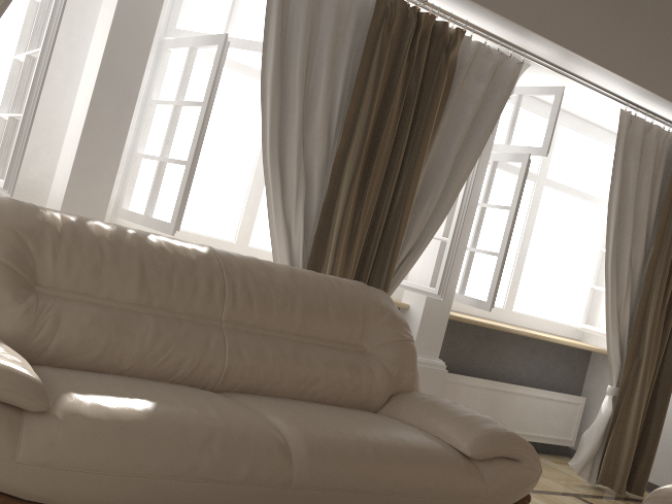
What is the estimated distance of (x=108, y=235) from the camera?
117 inches

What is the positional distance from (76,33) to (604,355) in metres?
4.19

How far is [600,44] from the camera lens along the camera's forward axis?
4.81 meters

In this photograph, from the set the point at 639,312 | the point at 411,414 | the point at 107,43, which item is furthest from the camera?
the point at 639,312

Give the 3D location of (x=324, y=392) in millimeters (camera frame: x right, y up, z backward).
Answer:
(-42, -498, -3278)

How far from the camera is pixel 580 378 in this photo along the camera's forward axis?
21.3 feet

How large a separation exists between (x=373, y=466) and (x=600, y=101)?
142 inches

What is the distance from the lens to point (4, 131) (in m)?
3.83

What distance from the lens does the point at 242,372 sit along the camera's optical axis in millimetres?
3075

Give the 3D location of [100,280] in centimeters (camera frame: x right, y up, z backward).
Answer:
(-74, -9, -286)

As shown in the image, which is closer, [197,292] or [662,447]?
[197,292]

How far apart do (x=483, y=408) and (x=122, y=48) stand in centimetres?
326

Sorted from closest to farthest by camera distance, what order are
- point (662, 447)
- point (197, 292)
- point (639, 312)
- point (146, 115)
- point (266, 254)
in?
1. point (197, 292)
2. point (146, 115)
3. point (266, 254)
4. point (639, 312)
5. point (662, 447)

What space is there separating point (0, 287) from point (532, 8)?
9.85 feet

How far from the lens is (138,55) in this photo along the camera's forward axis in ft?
13.0

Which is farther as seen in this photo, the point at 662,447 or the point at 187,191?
the point at 662,447

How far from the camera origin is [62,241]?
2831 millimetres

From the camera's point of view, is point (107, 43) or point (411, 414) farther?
point (107, 43)

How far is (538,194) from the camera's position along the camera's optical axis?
615 cm

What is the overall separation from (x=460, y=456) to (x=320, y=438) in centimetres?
59

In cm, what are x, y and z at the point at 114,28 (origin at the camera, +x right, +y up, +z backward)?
(-95, 96, -389)

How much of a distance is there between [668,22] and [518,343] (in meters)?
2.25

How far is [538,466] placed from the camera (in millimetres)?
3201
